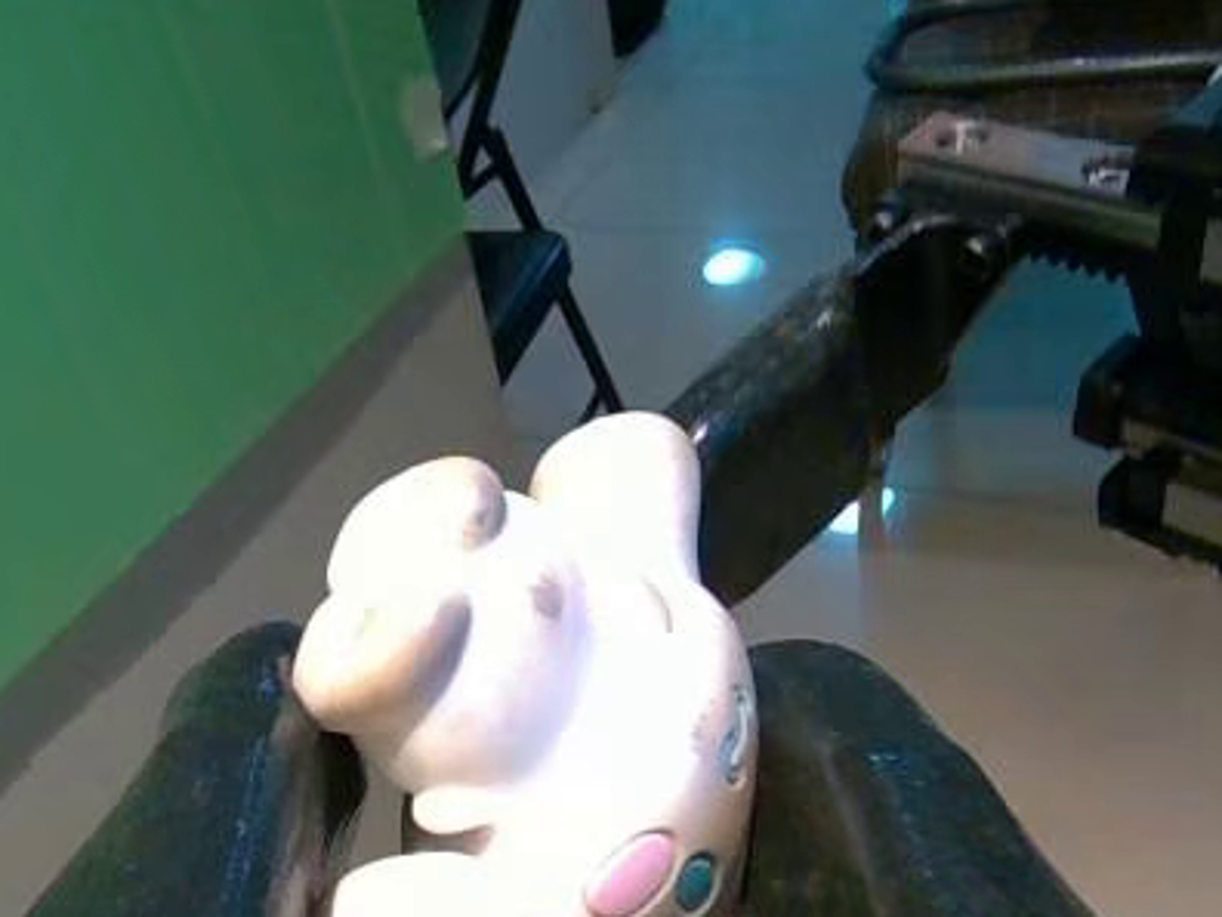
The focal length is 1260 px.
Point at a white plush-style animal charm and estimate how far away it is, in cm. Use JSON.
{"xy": [535, 739], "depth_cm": 8.4}
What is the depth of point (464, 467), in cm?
9.3
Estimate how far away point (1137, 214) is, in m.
0.13
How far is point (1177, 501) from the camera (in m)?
0.14
